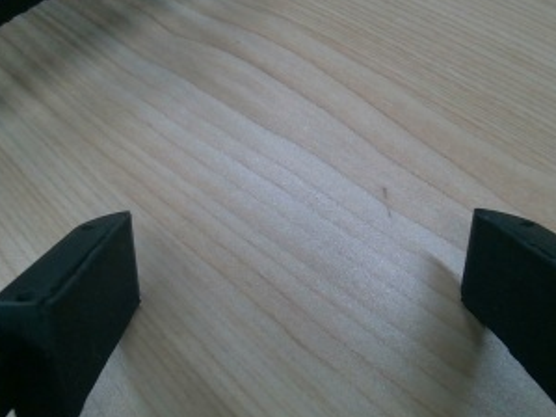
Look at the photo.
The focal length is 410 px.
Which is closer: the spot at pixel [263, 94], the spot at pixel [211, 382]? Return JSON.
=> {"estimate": "spot at pixel [211, 382]"}
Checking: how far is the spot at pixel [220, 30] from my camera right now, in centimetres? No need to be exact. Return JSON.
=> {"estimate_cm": 17}
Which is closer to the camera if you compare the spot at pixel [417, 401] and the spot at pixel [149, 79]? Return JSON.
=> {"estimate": "spot at pixel [417, 401]"}
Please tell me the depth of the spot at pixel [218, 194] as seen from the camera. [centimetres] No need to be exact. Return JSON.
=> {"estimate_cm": 13}
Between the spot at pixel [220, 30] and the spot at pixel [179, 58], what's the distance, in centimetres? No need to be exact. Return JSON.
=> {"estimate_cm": 2}
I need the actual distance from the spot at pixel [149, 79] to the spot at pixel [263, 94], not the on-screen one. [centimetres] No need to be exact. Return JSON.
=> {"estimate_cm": 4}
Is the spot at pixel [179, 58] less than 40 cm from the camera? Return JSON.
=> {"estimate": true}
